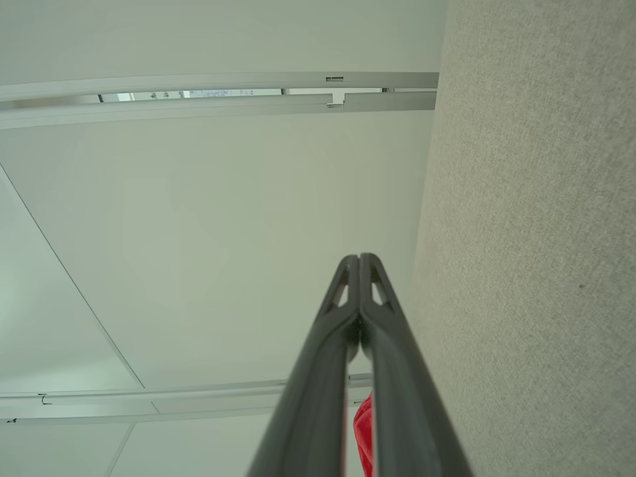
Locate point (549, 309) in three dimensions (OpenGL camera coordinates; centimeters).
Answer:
(13.9, -4.3, -18.2)

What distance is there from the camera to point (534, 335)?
197 mm

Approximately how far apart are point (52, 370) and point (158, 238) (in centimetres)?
71.1

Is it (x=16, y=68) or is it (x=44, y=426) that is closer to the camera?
(x=16, y=68)

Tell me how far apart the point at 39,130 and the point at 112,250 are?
1.061 ft

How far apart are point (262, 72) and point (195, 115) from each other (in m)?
0.17

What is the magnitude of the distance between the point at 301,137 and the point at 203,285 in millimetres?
517

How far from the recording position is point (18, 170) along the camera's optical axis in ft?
2.57

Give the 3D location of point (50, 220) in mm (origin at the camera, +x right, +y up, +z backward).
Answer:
(-664, 45, -857)

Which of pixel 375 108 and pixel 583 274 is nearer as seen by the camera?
pixel 583 274

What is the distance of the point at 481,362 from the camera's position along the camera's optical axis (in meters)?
0.27

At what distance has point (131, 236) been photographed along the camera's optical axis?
0.88 metres

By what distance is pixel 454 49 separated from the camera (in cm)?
31.6

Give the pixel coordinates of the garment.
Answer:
[362,430]

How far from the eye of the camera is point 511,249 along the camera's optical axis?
0.22 meters

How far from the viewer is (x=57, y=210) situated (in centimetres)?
84.1

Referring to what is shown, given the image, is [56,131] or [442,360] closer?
[442,360]

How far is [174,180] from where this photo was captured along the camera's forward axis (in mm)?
788
